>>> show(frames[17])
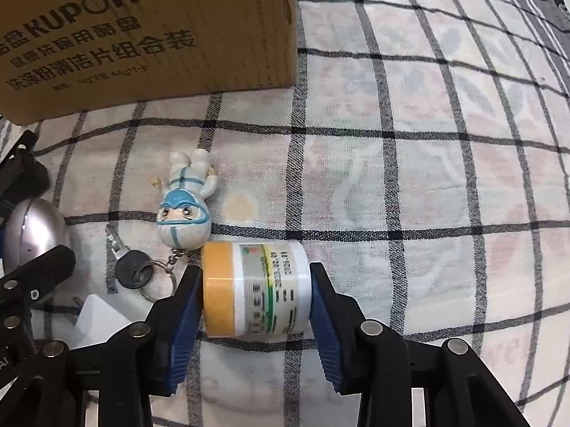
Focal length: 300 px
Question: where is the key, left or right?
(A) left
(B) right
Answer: (A)

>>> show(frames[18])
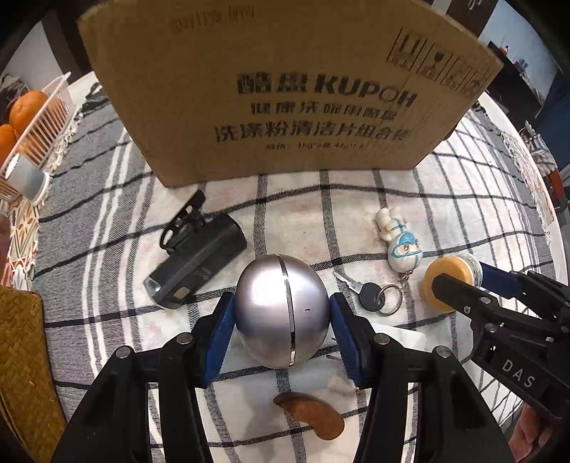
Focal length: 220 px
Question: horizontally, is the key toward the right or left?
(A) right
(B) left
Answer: (A)

